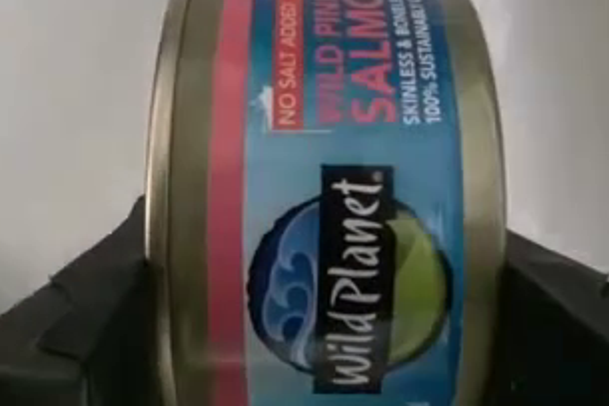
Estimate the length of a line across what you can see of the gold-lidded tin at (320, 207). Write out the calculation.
Physical size ≈ 4.5 cm
Edge pixels: (148, 207), (504, 207)
Apparent size = 504 - 148 = 356 px
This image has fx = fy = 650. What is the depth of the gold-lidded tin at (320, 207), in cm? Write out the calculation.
Depth = focal length · physical size / apparent size = 650 · 4.5 / 356 = 8.2 cm
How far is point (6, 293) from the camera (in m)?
0.316
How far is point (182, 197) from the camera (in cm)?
8.1
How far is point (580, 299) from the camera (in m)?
0.071
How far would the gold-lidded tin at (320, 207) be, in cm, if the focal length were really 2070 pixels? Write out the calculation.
Depth = focal length · physical size / apparent size = 2070 · 4.5 / 356 = 26.2 cm
